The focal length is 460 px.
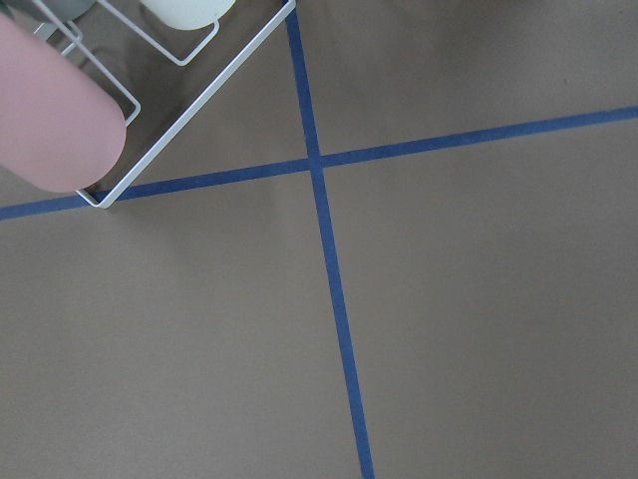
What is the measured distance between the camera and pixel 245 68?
37.5cm

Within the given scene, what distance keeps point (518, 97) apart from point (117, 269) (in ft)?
1.159

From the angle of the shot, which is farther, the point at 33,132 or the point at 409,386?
the point at 409,386

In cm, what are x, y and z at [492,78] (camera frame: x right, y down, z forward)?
(14.0, -13.2, 37.3)

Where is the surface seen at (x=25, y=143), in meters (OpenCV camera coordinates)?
(-0.160, -0.053, 0.251)

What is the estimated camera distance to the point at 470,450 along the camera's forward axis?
0.371 m

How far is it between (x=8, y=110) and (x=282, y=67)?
0.206m

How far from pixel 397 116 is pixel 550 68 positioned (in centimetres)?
13.0

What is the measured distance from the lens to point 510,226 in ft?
1.220

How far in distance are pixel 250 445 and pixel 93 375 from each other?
0.458 ft

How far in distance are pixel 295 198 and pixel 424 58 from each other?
0.503 ft

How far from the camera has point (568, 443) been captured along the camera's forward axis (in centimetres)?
37.0

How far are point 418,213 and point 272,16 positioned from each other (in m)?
0.198

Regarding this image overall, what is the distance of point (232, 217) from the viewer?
0.374 meters

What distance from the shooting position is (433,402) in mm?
371

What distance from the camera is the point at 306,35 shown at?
0.375 metres

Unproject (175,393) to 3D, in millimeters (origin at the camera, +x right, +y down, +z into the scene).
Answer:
(-115, 123, 374)

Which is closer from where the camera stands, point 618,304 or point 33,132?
point 33,132

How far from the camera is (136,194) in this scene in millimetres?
375

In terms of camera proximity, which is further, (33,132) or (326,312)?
(326,312)

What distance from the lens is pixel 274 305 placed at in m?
0.373
